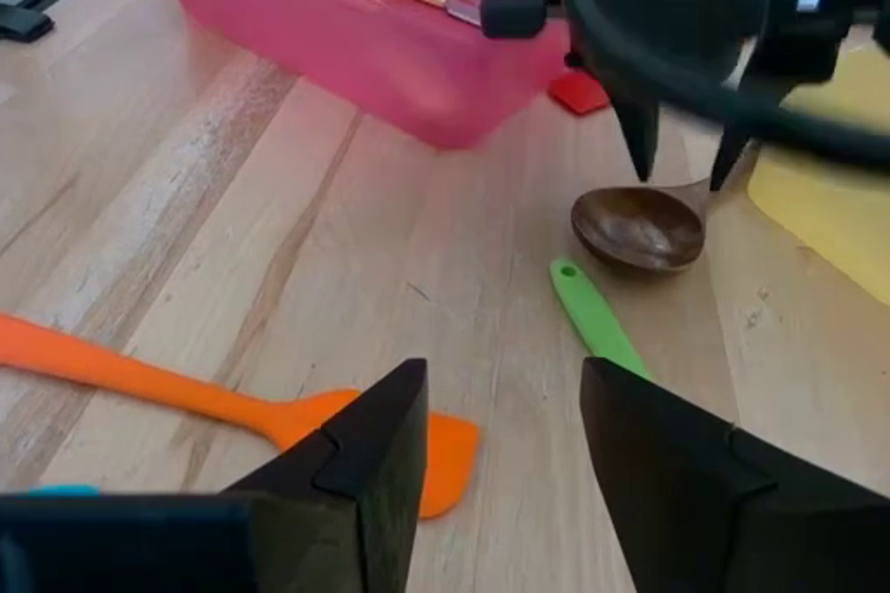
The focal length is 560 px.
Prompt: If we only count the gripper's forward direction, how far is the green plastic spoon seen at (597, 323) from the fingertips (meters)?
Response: Roughly 0.112 meters ahead of the tips.

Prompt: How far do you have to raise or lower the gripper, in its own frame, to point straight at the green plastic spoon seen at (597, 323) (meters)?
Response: The gripper's vertical error to the green plastic spoon seen at (597, 323), expressed in its own frame, is 0.039 meters down.

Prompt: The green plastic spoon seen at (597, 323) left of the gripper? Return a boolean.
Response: false

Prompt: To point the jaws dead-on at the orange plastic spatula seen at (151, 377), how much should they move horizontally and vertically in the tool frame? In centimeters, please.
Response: Move the gripper 11.5 centimeters to the left and 4.4 centimeters down.

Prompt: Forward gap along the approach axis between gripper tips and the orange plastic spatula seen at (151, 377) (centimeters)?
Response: About 7.6 centimeters, forward only.

